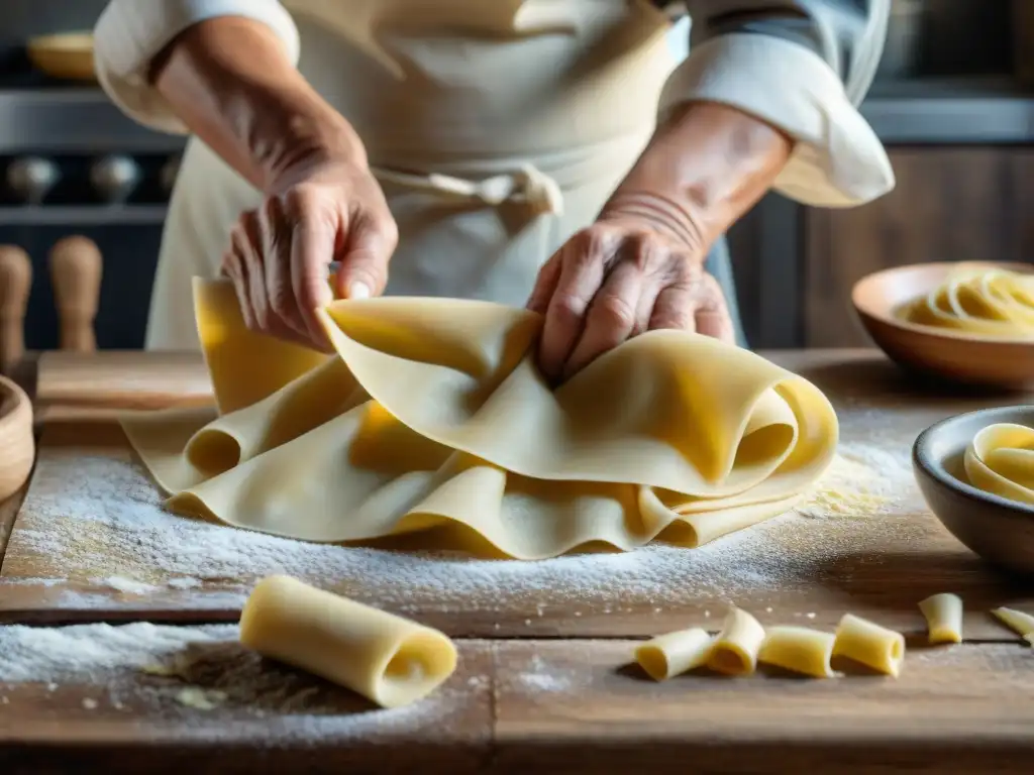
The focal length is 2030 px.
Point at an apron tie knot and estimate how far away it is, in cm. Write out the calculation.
Position in the image: (489, 189)
Edge pixels: (376, 175), (561, 196)
Apparent size = √((561 - 376)² + (196 - 175)²) = 186 px
Actual size ≈ 12.9 cm
Depth = focal length × actual size / apparent size = 2030 × 12.9 / 186 = 140.8 cm
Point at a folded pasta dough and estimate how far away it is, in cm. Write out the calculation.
Position in the image: (484, 430)
Edge pixels: (127, 420), (835, 440)
Apparent size = √((835 - 127)² + (440 - 420)²) = 708 px
Actual size ≈ 38.1 cm
Depth = focal length × actual size / apparent size = 2030 × 38.1 / 708 = 109.2 cm
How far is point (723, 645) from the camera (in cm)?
93.2
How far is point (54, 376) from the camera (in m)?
1.315
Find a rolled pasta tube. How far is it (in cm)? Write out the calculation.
Position in the image: (345, 642)
Edge pixels: (244, 606), (448, 675)
Apparent size = √((448 - 244)² + (675 - 606)²) = 215 px
Actual size ≈ 9.9 cm
Depth = focal length × actual size / apparent size = 2030 × 9.9 / 215 = 93.5 cm
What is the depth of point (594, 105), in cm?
141.9
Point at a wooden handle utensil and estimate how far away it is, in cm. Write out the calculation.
Position in the image: (77, 291)
Edge pixels: (75, 237), (79, 351)
Apparent size = √((79 - 75)² + (351 - 237)²) = 114 px
Actual size ≈ 8.3 cm
Depth = focal length × actual size / apparent size = 2030 × 8.3 / 114 = 147.8 cm
